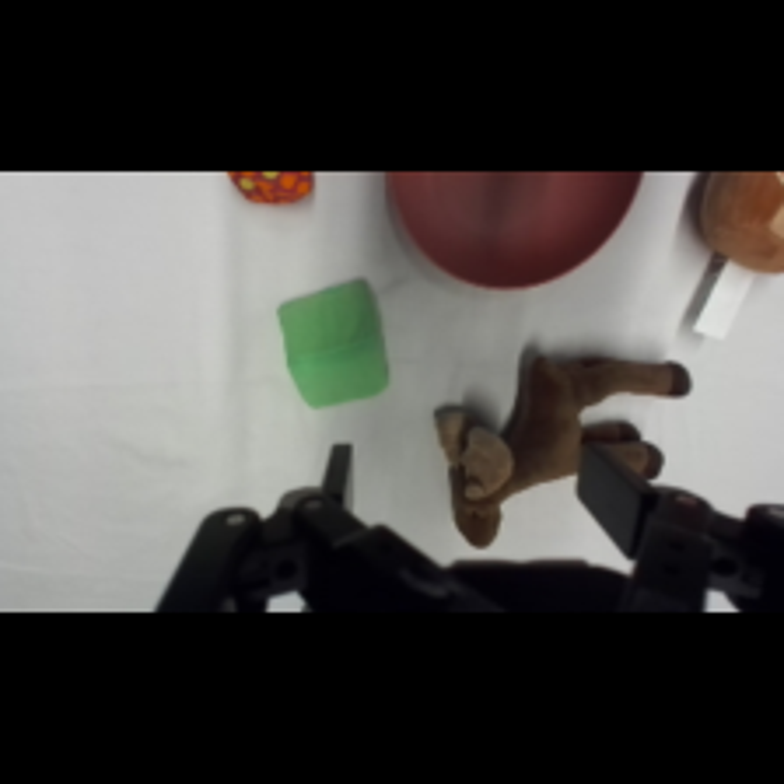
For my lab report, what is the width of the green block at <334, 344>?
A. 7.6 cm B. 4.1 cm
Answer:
A
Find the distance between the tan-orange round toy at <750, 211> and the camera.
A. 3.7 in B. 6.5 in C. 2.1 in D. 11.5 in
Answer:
D
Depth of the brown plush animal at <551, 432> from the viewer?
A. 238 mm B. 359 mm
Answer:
B
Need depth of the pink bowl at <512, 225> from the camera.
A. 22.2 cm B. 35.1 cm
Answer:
B
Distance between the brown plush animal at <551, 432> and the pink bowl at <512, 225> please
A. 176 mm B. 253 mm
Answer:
A
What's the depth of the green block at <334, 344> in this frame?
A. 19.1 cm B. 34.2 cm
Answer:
B
